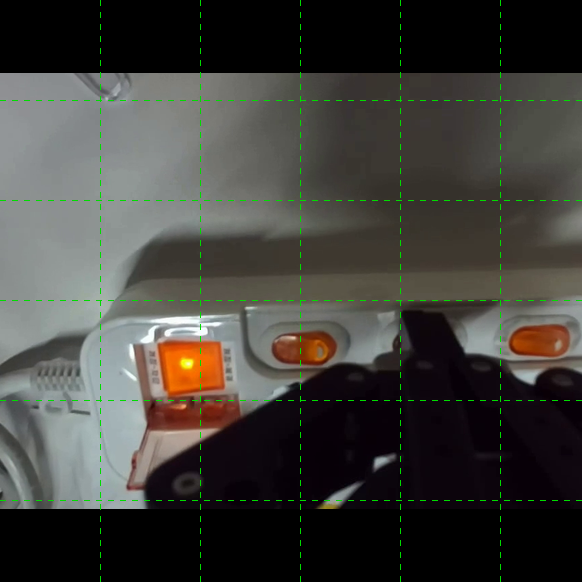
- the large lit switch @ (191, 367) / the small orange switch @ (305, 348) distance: 1.5 inches.
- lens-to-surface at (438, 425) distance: 3.7 inches.
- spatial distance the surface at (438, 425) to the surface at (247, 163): 4.9 inches.
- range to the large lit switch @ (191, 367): 6.7 inches.
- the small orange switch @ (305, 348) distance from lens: 6.6 inches.
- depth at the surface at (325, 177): 7.3 inches.
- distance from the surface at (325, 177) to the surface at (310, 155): 0.4 inches.
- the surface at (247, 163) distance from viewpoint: 7.2 inches.
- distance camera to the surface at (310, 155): 7.1 inches.
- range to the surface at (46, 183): 7.3 inches.
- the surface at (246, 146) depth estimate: 7.1 inches.
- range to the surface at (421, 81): 6.8 inches.
